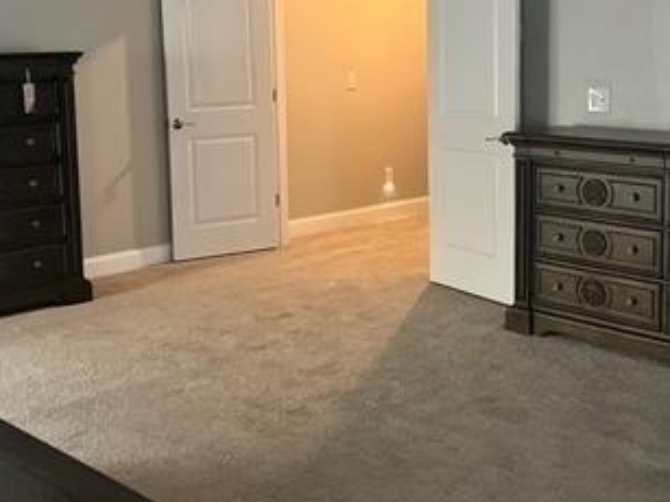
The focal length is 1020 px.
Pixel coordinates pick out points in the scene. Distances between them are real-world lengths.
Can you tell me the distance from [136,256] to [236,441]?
9.43 feet

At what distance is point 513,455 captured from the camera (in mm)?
3576

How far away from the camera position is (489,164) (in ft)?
17.7

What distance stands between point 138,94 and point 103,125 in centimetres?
31

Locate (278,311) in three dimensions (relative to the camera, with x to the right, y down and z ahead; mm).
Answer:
(-295, 308, 5390)

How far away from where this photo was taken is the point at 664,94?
4.68 meters

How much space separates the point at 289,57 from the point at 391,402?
357 cm

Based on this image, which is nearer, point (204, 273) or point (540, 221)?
point (540, 221)

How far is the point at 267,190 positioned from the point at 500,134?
2056 millimetres

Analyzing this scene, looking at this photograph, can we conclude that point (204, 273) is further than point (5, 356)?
Yes

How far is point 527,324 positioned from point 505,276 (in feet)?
1.76

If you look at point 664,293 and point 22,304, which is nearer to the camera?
point 664,293

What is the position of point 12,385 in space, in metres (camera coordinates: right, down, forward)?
(-1.35, 0.55, 4.36)

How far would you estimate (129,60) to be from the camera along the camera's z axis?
619cm

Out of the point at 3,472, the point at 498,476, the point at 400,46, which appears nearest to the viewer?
the point at 3,472

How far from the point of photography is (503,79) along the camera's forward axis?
5.18 meters

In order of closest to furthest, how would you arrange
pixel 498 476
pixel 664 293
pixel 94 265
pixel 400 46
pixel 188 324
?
1. pixel 498 476
2. pixel 664 293
3. pixel 188 324
4. pixel 94 265
5. pixel 400 46

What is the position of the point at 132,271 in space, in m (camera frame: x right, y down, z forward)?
(-1.25, 0.12, 6.33)

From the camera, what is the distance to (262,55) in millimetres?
6607

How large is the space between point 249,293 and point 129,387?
4.99 ft

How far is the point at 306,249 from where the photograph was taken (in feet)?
22.4

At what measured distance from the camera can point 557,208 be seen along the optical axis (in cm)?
466

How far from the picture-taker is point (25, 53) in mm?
5196
